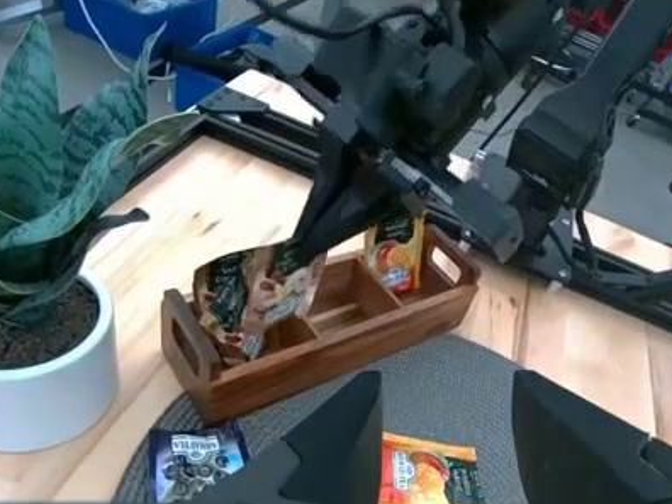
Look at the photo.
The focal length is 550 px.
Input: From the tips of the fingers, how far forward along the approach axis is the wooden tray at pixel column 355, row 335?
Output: 27.1 centimetres
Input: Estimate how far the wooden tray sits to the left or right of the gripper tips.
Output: Left: 4.3 centimetres
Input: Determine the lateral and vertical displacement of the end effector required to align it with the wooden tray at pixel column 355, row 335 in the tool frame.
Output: Left: 4.3 centimetres, down: 10.2 centimetres
